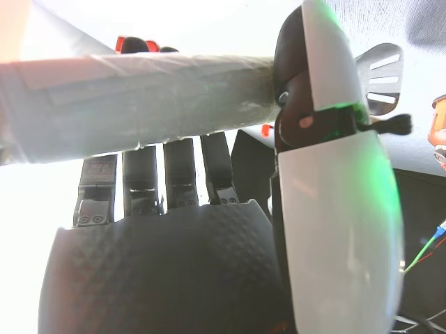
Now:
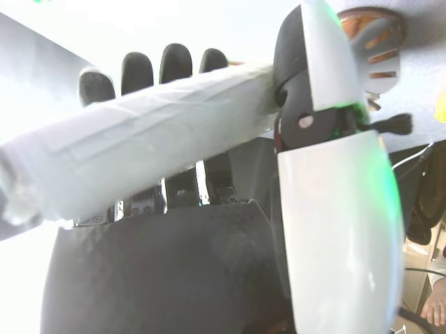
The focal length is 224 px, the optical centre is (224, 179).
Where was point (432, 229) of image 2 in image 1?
out of view
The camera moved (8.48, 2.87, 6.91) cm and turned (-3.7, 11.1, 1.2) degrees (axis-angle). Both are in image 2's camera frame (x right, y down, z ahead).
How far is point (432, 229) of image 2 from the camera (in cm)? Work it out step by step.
In image 1: out of view, so can't triangulate
Depth by eye ≈ 91.6 cm
